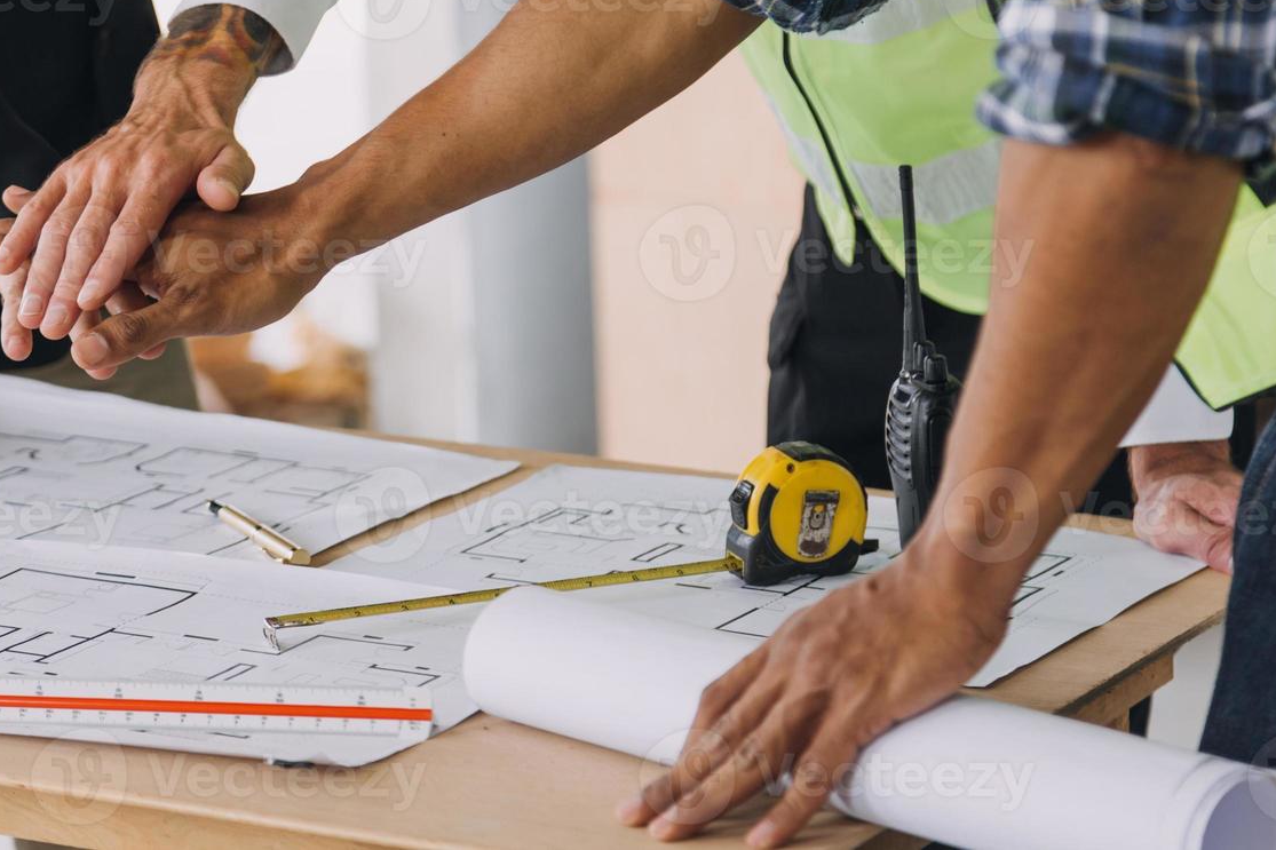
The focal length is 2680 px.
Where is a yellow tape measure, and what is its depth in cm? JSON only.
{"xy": [759, 538], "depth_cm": 135.9}
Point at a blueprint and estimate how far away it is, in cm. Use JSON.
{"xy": [695, 533], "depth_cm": 146.9}
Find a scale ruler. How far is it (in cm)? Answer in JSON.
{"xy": [101, 702], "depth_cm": 123.2}
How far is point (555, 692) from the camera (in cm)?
119.9
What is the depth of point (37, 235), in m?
1.601
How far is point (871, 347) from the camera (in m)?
1.804
